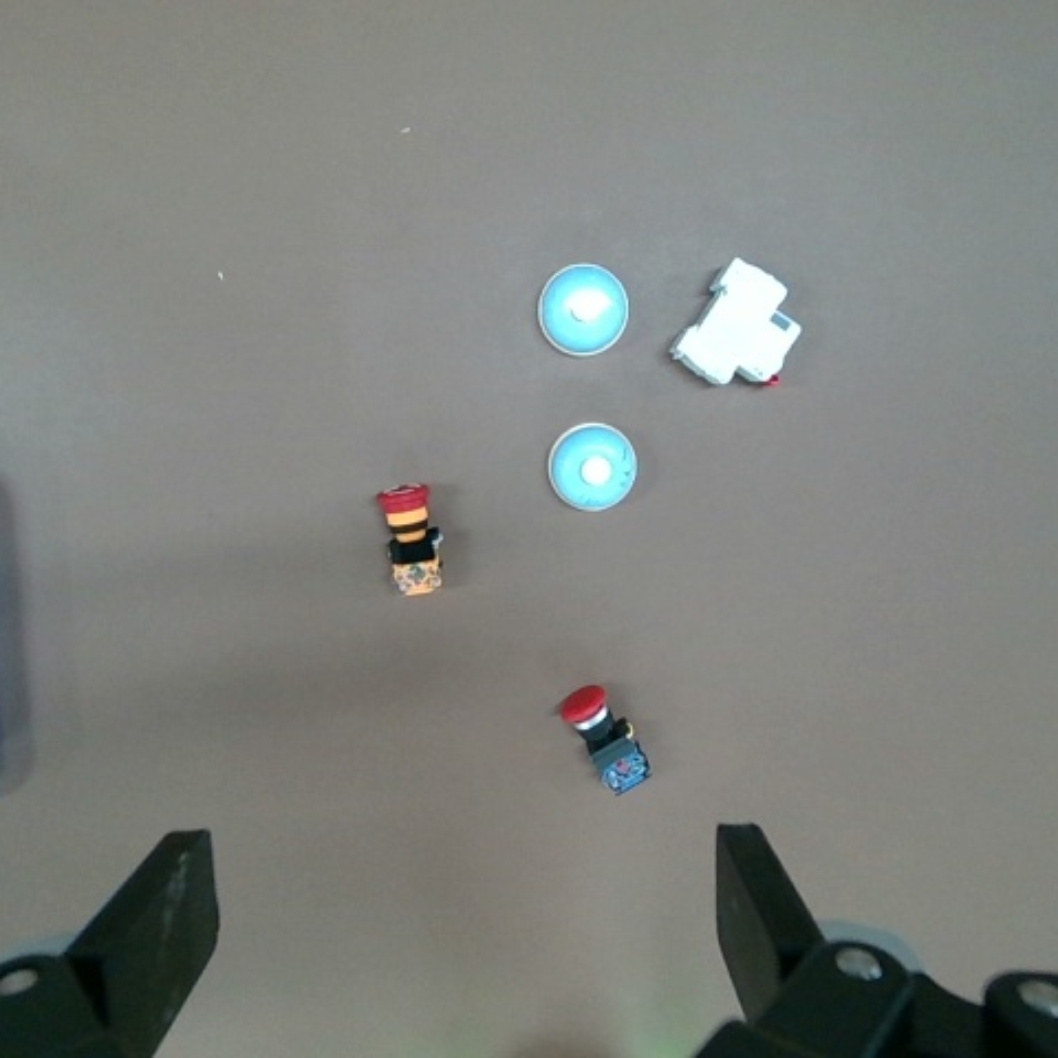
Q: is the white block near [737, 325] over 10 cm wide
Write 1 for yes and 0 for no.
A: 0
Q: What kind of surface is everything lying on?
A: A plain grey-brown flat surface
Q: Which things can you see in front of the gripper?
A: Two blue discs, two red-topped push buttons and a white plastic module
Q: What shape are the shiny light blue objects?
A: They are round, like flat discs.
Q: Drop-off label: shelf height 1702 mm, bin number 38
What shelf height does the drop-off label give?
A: 1702 mm
